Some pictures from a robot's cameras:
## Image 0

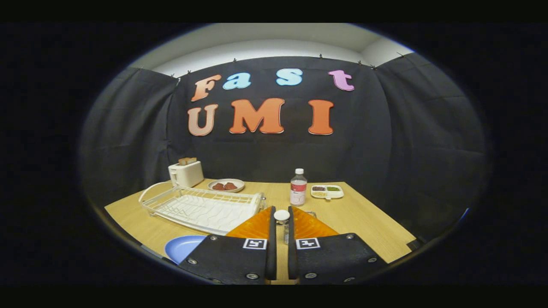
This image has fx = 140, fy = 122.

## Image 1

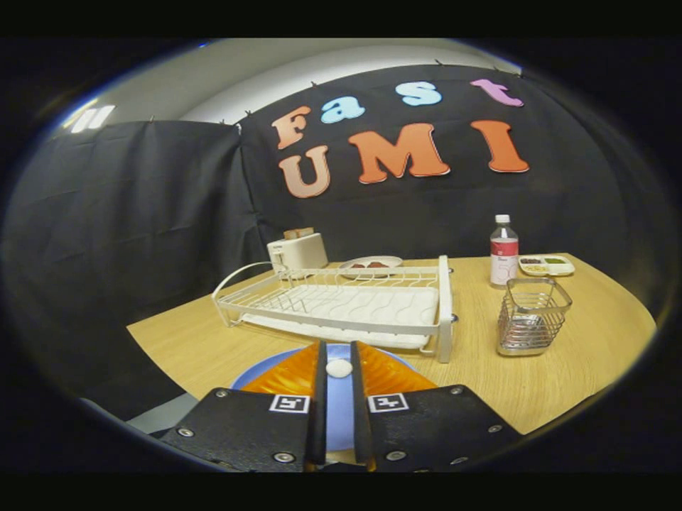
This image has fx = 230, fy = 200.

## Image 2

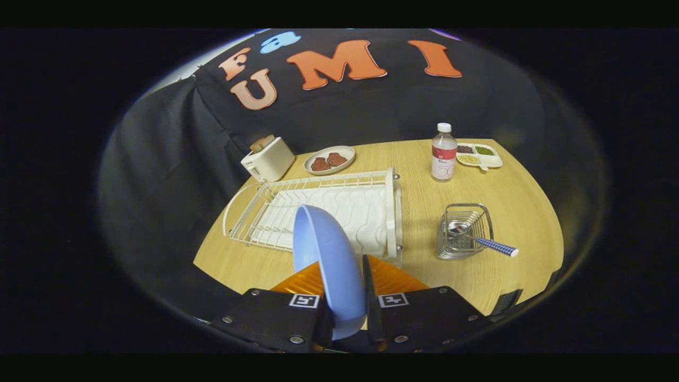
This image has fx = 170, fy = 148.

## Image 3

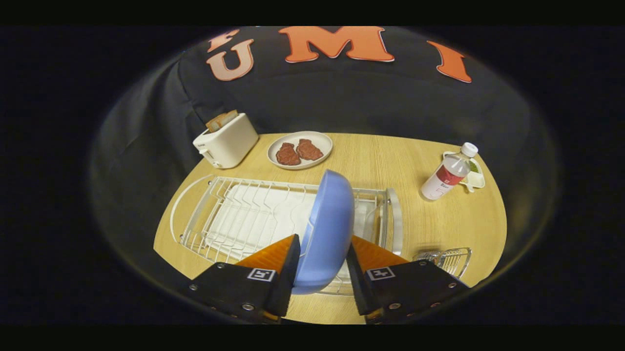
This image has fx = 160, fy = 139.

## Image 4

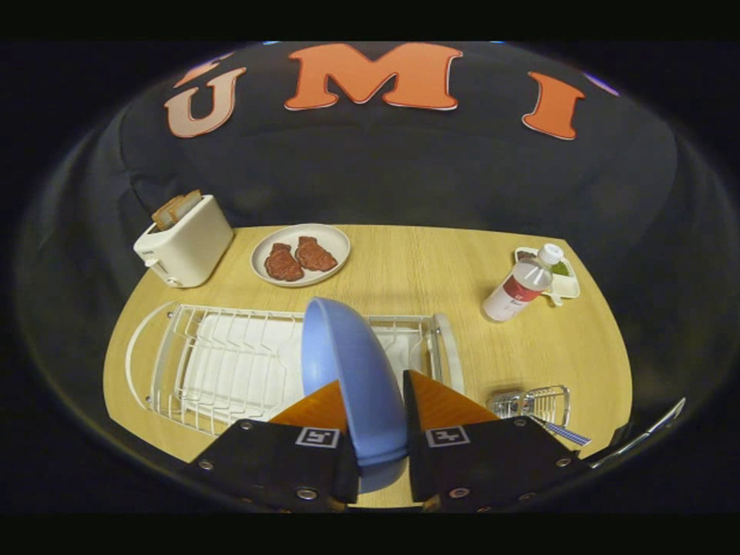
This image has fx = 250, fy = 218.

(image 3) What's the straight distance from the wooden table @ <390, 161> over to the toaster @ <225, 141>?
Just about 0.463 m.

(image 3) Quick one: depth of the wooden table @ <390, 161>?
0.392 m, roughly.

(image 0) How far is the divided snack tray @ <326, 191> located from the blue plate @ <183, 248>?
Looks like 0.621 m.

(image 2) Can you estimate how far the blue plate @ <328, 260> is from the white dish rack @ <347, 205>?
It's about 0.329 m.

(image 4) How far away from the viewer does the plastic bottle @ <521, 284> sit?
It's roughly 0.286 m from the lens.

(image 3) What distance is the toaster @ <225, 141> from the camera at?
That's 0.391 m.

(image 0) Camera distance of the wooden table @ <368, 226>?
I'd estimate 0.345 m.

